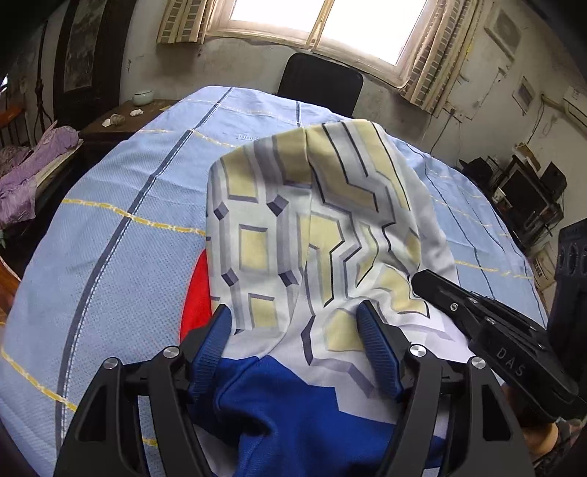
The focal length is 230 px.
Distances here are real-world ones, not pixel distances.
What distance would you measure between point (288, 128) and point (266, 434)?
1.319 feet

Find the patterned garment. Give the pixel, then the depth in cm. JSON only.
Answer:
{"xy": [323, 228], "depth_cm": 13.2}

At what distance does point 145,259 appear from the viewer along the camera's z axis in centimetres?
14.2

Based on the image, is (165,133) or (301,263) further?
(165,133)

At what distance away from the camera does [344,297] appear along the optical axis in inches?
4.95

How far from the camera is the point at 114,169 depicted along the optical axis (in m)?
0.165

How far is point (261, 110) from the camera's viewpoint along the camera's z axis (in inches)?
14.65

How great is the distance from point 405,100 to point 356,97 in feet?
1.067

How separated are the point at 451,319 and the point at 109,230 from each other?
0.263 m

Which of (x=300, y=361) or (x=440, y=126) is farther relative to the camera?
(x=440, y=126)

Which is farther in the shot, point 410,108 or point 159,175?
point 410,108

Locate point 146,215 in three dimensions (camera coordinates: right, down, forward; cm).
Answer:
(-12.7, -3.0, 16.2)

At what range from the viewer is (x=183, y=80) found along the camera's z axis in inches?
35.20

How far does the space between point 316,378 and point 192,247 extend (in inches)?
5.02

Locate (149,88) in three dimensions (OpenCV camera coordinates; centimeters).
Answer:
(-86.7, -96.3, 87.4)

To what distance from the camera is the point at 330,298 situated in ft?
0.407

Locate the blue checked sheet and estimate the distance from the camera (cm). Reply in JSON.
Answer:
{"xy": [121, 252], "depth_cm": 13.7}

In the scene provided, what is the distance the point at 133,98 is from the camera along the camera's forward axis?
81.5 cm

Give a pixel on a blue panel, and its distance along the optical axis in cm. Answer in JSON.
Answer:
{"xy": [301, 407], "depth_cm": 8.5}

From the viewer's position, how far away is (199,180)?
20.8 centimetres
